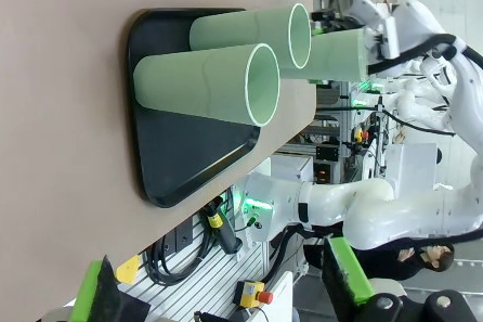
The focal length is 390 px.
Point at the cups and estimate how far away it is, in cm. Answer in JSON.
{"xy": [206, 79], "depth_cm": 40.0}
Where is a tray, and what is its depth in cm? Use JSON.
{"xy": [173, 158], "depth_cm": 53.6}
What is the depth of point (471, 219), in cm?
75.6
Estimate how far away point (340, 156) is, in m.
2.647
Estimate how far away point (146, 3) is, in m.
0.472
